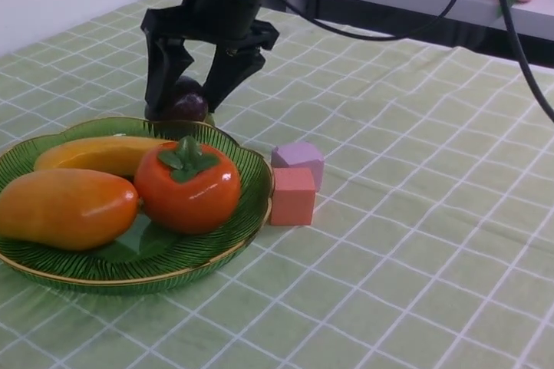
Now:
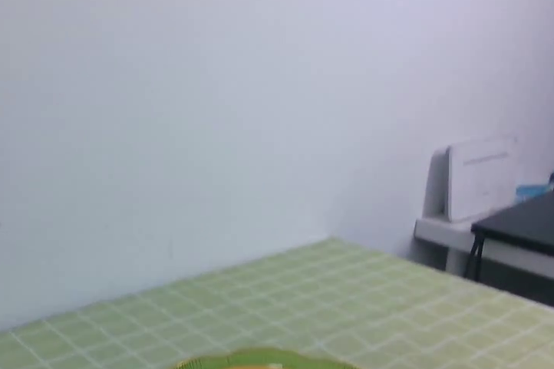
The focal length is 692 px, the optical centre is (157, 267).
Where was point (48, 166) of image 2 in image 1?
out of view
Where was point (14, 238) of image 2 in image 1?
out of view
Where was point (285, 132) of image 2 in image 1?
out of view
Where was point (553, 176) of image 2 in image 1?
out of view
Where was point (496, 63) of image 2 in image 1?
out of view
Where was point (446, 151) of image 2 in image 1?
out of view
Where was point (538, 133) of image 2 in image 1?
out of view
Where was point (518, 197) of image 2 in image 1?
out of view
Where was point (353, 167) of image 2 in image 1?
out of view
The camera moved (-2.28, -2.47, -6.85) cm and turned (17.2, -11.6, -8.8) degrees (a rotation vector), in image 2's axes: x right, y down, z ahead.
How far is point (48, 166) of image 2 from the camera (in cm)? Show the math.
In image 1: out of view, so can't triangulate
Depth by eye ≈ 83.2 cm
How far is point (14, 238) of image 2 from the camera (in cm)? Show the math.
In image 1: out of view, so can't triangulate
Depth by eye ≈ 84.1 cm
